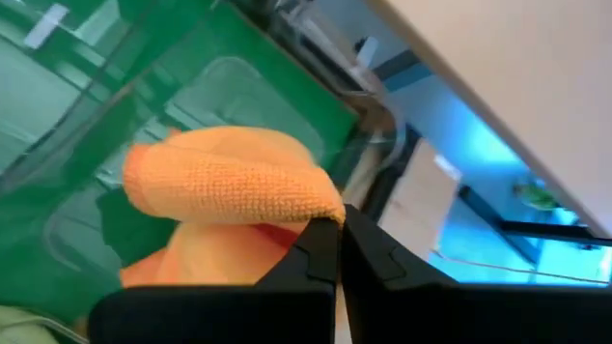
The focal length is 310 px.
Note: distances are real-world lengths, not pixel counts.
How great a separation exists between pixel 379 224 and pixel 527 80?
0.38 m

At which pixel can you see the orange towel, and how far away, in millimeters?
(286, 205), 97 millimeters

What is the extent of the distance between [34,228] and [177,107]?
5.58 inches

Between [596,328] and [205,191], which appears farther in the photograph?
[205,191]

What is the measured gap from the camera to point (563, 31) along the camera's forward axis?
0.57m

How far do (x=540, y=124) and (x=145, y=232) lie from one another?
589 mm

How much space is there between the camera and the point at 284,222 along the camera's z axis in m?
0.10

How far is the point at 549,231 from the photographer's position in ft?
5.09

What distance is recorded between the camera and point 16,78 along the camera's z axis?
0.764ft

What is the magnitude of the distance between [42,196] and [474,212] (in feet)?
5.50

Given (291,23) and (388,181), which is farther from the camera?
(388,181)

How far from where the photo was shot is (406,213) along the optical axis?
15.00 inches

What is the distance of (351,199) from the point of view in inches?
13.85

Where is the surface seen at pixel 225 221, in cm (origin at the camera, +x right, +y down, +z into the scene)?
(-2.8, 1.7, 10.7)

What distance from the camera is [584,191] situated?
551mm

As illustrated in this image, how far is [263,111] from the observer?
31.8cm

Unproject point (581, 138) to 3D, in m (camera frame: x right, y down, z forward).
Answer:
(0.497, -0.060, 0.562)

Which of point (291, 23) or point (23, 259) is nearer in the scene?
point (23, 259)
